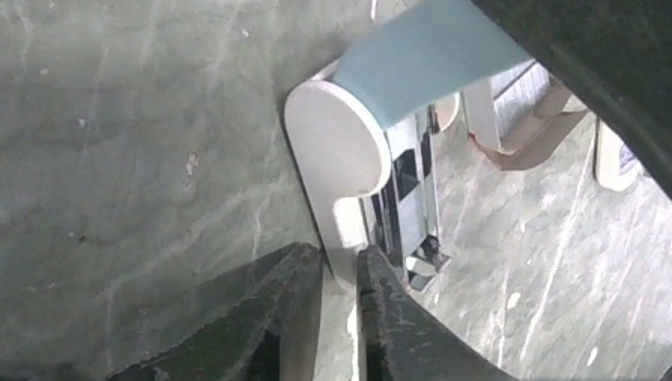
d(the surface at [41, 158], the surface at [369, 172]) - 5.8 cm
farther item, the surface at [463, 9] vs the surface at [584, 369] - the surface at [584, 369]
the surface at [295, 5] depth estimate - 13.2 cm
the surface at [369, 172] depth - 12.6 cm
depth of the surface at [41, 158] - 10.4 cm
camera depth of the surface at [238, 124] - 12.9 cm
